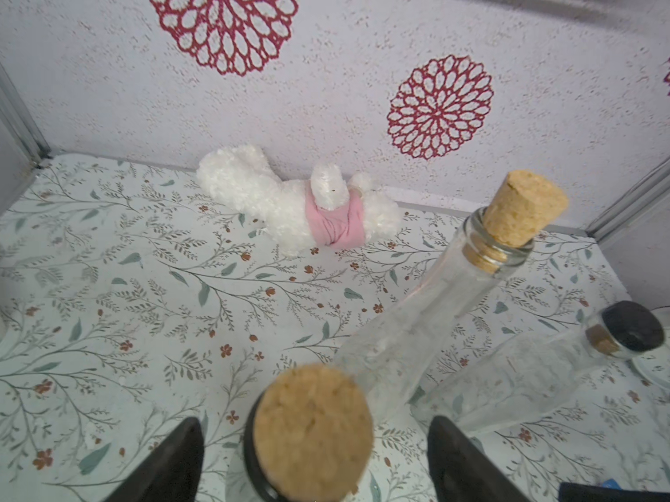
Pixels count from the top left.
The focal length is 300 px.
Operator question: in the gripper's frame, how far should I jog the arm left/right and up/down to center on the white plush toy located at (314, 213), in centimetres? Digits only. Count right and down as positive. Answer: [-0.7, 4.6]
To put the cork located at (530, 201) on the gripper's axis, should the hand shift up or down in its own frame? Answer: up
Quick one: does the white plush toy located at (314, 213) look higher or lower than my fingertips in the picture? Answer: higher
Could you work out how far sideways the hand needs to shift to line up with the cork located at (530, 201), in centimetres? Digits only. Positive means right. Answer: 7.6
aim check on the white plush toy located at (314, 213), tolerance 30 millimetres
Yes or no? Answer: no
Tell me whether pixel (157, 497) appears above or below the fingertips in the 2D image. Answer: below
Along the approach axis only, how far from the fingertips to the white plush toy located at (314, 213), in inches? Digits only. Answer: 13.8
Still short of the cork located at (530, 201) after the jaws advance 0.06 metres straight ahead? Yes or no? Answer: no
